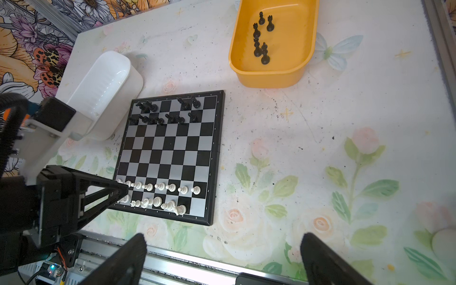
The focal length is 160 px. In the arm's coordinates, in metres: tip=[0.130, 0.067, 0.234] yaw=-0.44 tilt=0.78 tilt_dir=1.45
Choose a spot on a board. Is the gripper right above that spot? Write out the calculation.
Board: at (170, 152)
Where the gripper would land: (257, 210)
Error right in the image ≈ -0.197 m
Error up in the image ≈ 0.120 m
Image right, in the arm's axes = (cos(yaw), sin(yaw)) = (cos(-0.44), sin(-0.44)) = (0.905, -0.426)
Image up, in the arm's axes = (-sin(yaw), cos(yaw)) = (0.426, 0.905)
Move = error right * image right + error up * image up = -0.197 * (0.905, -0.426) + 0.120 * (0.426, 0.905) = (-0.127, 0.193) m
Target = tip + move = (0.130, 0.067) + (-0.127, 0.193) = (0.003, 0.260) m
Distance to move = sqrt((-0.127)^2 + 0.193^2) = 0.231 m
Lined up (within 0.02 m)? 0.231 >= 0.02, so no
